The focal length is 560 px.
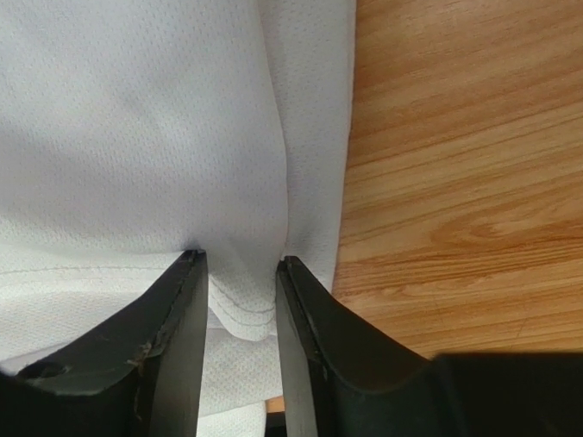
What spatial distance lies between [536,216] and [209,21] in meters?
0.097

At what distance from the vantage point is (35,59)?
114 millimetres

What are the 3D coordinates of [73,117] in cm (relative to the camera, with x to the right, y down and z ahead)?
(-5.0, -2.3, 12.3)

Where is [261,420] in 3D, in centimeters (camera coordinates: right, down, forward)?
(-1.2, 7.6, 21.2)

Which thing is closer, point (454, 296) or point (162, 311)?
point (162, 311)

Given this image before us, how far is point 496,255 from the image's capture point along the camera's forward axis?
0.158 meters

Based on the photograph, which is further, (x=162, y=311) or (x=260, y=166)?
(x=260, y=166)

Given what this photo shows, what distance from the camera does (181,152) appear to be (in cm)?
12.7

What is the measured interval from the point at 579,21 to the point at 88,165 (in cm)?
11.1

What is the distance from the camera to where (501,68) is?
12.2 cm

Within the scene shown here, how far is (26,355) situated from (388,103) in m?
0.140

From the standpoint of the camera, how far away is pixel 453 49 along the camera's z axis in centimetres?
11.9

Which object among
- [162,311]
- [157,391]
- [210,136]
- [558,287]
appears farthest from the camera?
[558,287]

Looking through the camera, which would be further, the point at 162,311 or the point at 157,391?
the point at 162,311

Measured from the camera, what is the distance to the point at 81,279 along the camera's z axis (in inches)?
6.12

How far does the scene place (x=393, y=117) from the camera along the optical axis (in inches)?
5.13

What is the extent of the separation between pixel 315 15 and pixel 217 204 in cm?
5.0

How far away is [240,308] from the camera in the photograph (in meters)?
0.161

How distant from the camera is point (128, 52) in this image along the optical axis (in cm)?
11.2

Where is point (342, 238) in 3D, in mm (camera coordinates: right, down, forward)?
(14, 5, 156)

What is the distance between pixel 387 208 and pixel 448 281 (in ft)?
0.110

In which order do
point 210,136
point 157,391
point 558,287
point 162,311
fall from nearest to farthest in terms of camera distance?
point 157,391 < point 162,311 < point 210,136 < point 558,287

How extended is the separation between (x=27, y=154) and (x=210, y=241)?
0.050 metres
